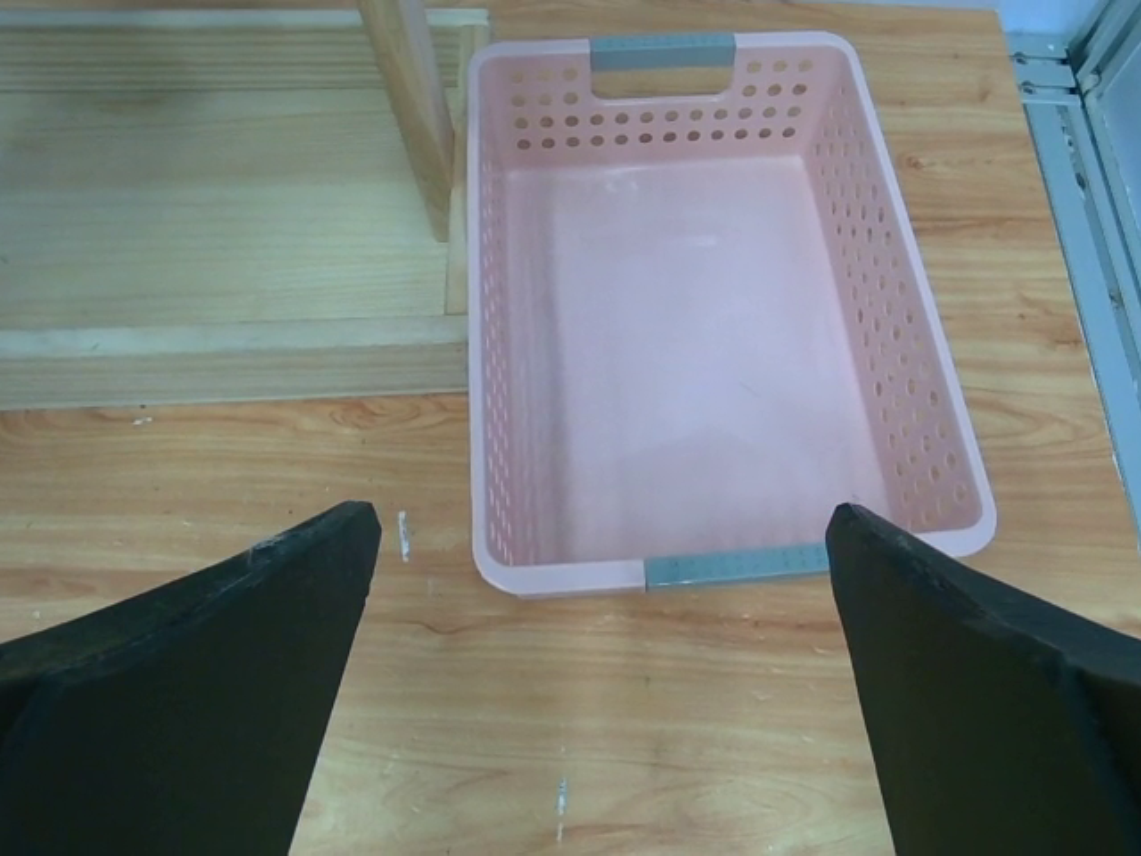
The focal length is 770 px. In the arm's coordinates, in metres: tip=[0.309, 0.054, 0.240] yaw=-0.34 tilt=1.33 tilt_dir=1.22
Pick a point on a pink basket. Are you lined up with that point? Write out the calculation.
Pink basket: at (714, 382)
Going straight down, the gripper lands at: (604, 688)
Error right in the image ≈ 0.056 m
Error up in the image ≈ 0.159 m
Image right, in the arm's axes = (cos(yaw), sin(yaw)) = (cos(-0.34), sin(-0.34)) = (0.943, -0.333)
Image up, in the arm's axes = (-sin(yaw), cos(yaw)) = (0.333, 0.943)
Move = error right × image right + error up × image up = 0.056 × (0.943, -0.333) + 0.159 × (0.333, 0.943) = (0.106, 0.131) m
Target = tip + move = (0.309, 0.054) + (0.106, 0.131) = (0.415, 0.185) m
Distance to move = √(0.106² + 0.131²) = 0.169 m
Lined up (within 0.02 m)? 0.169 ≥ 0.02, so no
